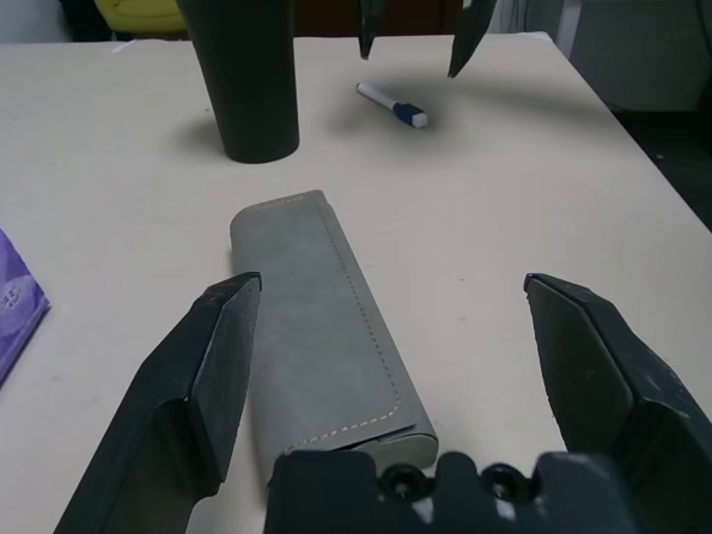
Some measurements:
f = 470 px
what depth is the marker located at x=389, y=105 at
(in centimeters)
42.9 cm
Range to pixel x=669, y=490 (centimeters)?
7.2 cm
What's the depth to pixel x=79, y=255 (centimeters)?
27.9 cm
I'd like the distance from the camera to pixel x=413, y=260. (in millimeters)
259 mm
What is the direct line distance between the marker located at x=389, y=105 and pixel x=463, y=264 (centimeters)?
22.9 cm
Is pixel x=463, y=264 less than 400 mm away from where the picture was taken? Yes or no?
Yes
